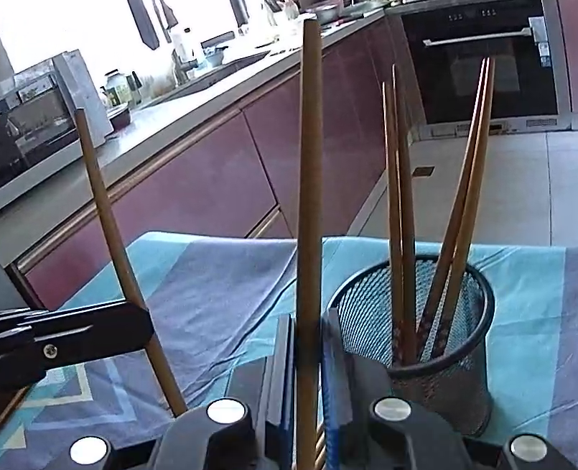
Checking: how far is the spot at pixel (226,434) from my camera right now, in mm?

75 millimeters

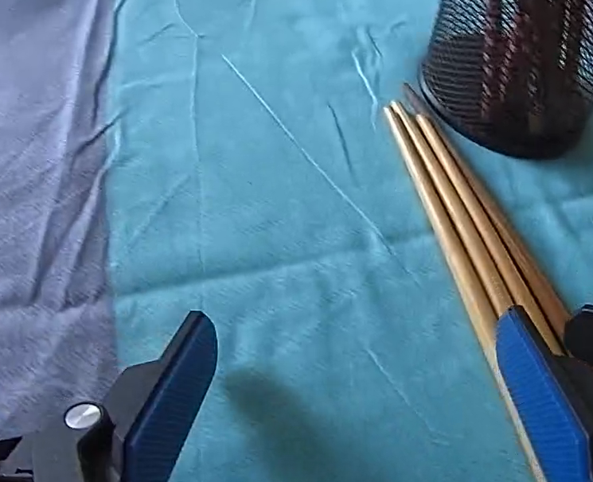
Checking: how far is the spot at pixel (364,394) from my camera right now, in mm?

125 millimeters

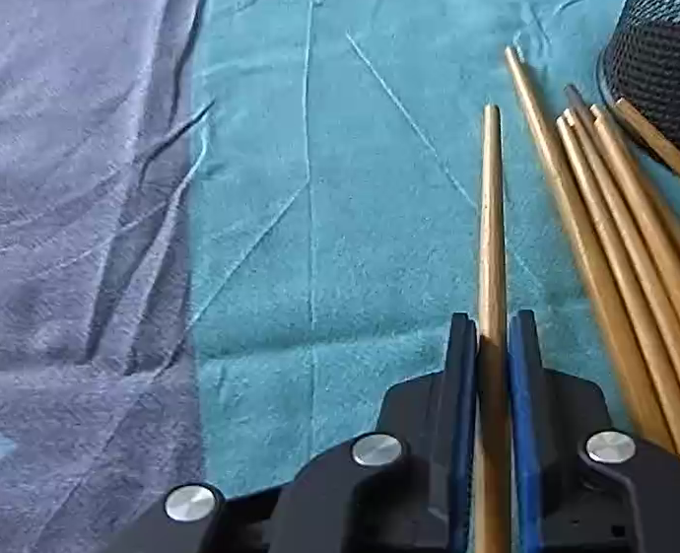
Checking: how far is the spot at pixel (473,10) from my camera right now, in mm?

197 millimeters

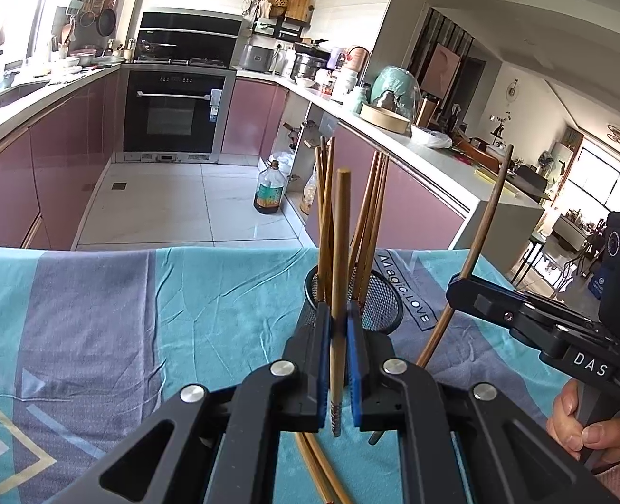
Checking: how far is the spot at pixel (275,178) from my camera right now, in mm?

1750 millimeters

